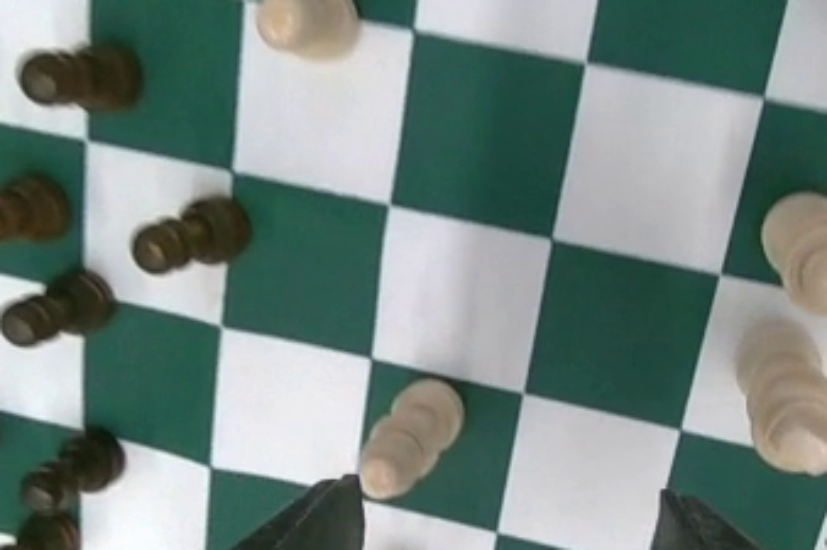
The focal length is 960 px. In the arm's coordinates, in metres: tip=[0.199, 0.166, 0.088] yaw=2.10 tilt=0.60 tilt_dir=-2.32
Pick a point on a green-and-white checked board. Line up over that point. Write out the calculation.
Green-and-white checked board: at (510, 204)
Going straight down, the gripper lands at: (574, 382)
Gap right in the image ≈ -0.015 m
Gap up in the image ≈ 0.040 m
Image right, in the arm's axes = (cos(yaw), sin(yaw)) = (cos(2.10), sin(2.10)) = (-0.505, 0.863)
Image up, in the arm's axes = (-sin(yaw), cos(yaw)) = (-0.863, -0.505)
Move = gap right * image right + gap up * image up = -0.015 * (-0.505, 0.863) + 0.040 * (-0.863, -0.505) = (-0.027, -0.033) m
New position = tip + move = (0.199, 0.166) + (-0.027, -0.033) = (0.172, 0.133) m
Length of the move = sqrt((-0.027)^2 + (-0.033)^2) = 0.043 m
Lined up before the move (within 0.02 m)? 0.043 >= 0.02, so no
